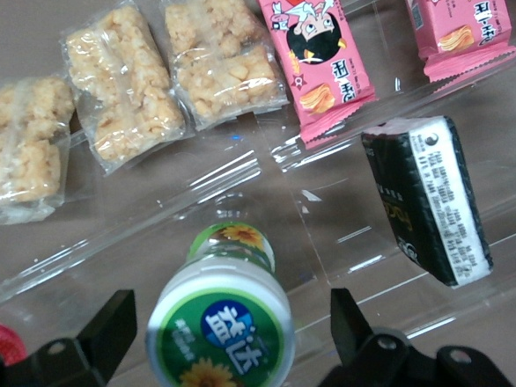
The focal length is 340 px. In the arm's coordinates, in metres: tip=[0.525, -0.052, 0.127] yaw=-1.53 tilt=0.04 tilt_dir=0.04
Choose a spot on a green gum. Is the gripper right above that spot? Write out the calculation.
Green gum: at (222, 326)
Spot straight below the gripper: (236, 292)
Error right in the image: about -0.003 m
Error up in the image: about 0.003 m
Image right, in the arm's axes = (cos(yaw), sin(yaw)) = (cos(-1.53), sin(-1.53)) = (0.041, -0.999)
Image up, in the arm's axes = (-sin(yaw), cos(yaw)) = (0.999, 0.041)
Move = error right * image right + error up * image up = -0.003 * (0.041, -0.999) + 0.003 * (0.999, 0.041) = (0.003, 0.003) m
Goal = tip + move = (0.525, -0.052) + (0.003, 0.003) = (0.528, -0.049) m
Distance to move = sqrt(0.003^2 + 0.003^2) = 0.004 m
Lined up (within 0.02 m)? 0.004 < 0.02, so yes
